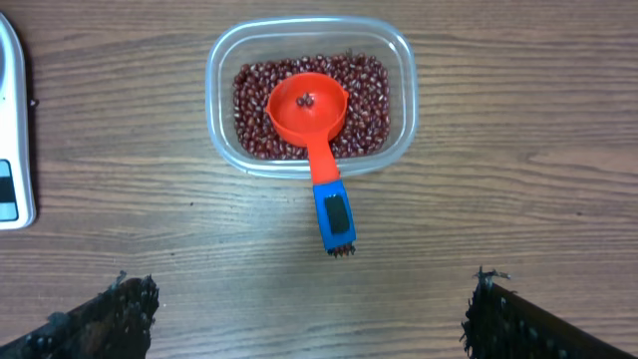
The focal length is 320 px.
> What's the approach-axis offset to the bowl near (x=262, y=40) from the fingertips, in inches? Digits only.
8.0
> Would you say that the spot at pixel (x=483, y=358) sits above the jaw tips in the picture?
no
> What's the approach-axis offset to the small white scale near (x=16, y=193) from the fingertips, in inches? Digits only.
7.0
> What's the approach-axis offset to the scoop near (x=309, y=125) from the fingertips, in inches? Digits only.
7.6
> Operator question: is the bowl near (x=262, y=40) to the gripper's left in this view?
yes
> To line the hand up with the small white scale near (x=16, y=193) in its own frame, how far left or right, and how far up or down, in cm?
left: 26.7 and down: 6.0
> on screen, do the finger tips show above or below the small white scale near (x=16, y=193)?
below
